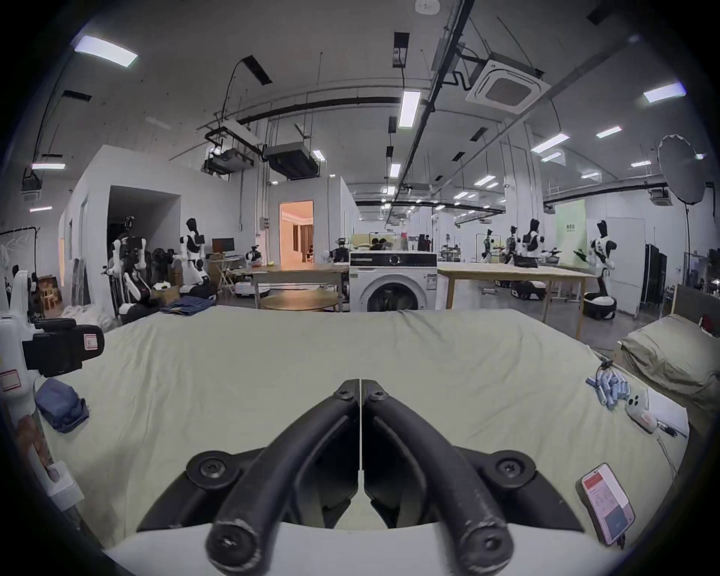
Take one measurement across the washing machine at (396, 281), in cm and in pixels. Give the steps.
Physical span ≈ 57.9 cm
Opposite edges: (349, 281), (437, 281)
Span in pixels = 437 - 349 = 88 px
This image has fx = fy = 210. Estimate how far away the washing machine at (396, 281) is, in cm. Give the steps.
Distance = focal length * physical span / span in pixels = 210 * 57.9 / 88 = 138.2 cm
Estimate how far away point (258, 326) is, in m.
0.80
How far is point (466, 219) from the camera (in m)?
7.38
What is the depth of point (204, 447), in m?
0.22
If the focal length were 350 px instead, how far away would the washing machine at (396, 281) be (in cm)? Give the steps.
Distance = focal length * physical span / span in pixels = 350 * 57.9 / 88 = 230.3 cm
